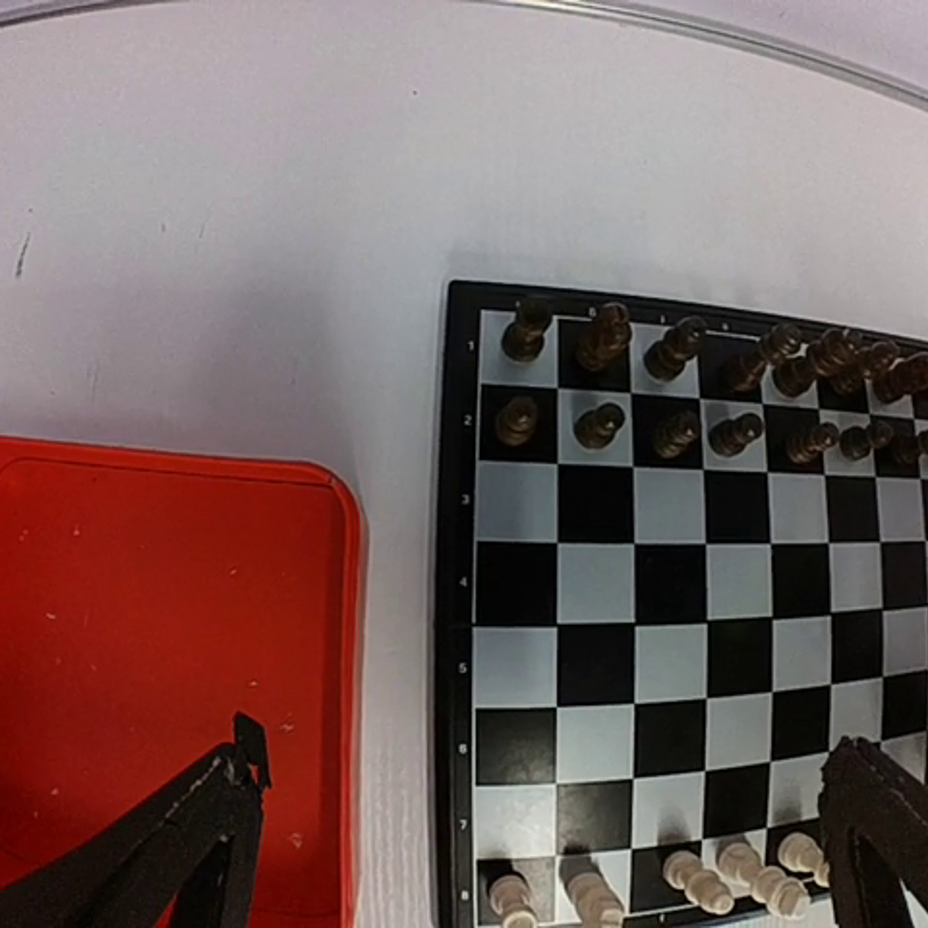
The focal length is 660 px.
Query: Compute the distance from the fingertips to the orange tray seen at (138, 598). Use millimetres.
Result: 217
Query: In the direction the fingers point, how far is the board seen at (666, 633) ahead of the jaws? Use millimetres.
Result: 139
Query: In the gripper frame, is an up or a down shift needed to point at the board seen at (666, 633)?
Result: down
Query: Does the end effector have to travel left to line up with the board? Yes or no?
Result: No
